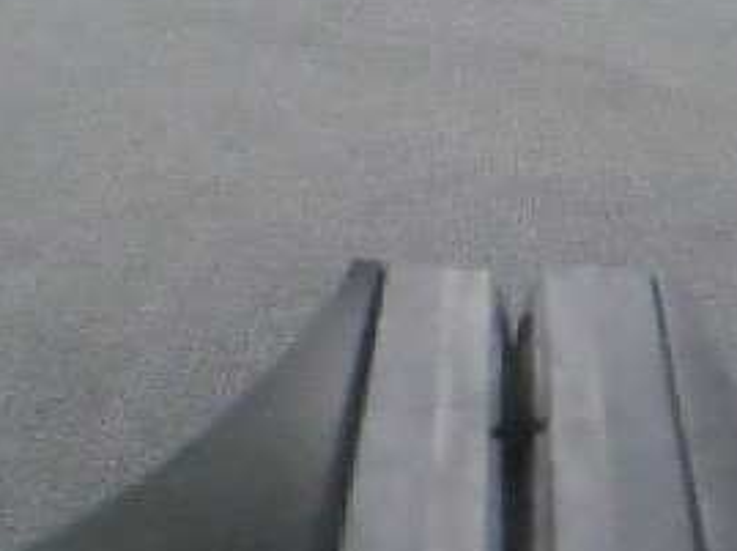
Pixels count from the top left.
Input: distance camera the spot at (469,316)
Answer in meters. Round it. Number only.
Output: 0.11
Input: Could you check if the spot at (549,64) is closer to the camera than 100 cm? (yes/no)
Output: yes
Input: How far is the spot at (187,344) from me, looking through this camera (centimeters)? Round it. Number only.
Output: 38
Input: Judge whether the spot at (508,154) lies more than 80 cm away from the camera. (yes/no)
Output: no
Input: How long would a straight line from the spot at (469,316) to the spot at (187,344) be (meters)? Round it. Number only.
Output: 0.28
